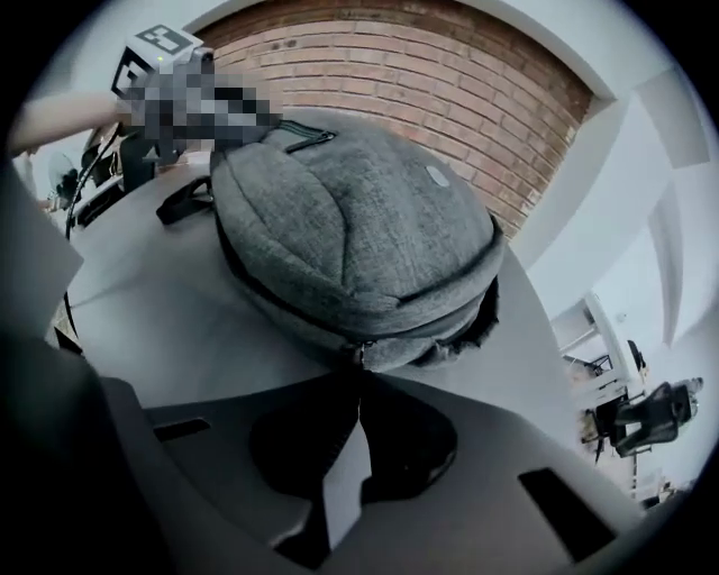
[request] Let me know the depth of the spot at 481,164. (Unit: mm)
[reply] roughly 439 mm
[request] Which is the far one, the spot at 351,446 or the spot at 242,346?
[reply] the spot at 242,346
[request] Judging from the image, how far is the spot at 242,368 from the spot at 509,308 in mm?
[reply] roughly 356 mm
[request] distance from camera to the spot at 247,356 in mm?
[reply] roughly 120 mm
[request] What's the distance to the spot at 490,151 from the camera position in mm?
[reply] roughly 395 mm
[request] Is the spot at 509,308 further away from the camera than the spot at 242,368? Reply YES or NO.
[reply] YES
